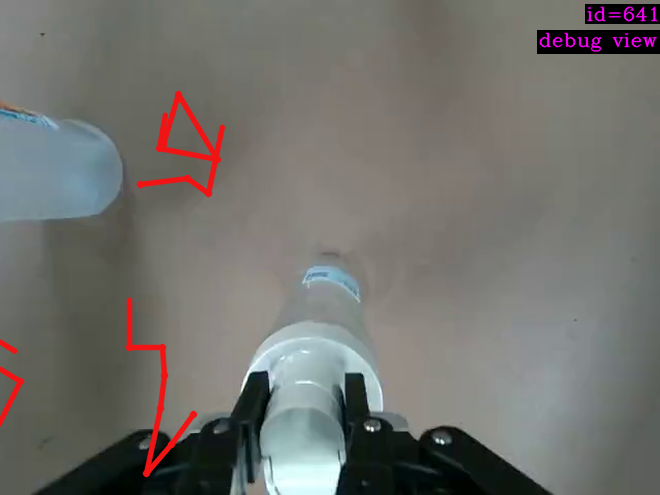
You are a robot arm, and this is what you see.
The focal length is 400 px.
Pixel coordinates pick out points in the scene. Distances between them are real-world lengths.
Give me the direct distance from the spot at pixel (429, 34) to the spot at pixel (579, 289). 278 mm
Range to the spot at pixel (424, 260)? 381 mm
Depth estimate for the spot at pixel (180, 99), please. 364 mm
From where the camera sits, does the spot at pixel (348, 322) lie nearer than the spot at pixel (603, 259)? Yes
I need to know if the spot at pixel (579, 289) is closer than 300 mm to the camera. No
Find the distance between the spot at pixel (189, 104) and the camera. 364 mm
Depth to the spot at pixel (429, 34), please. 355 mm
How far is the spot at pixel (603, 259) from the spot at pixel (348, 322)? 315 mm
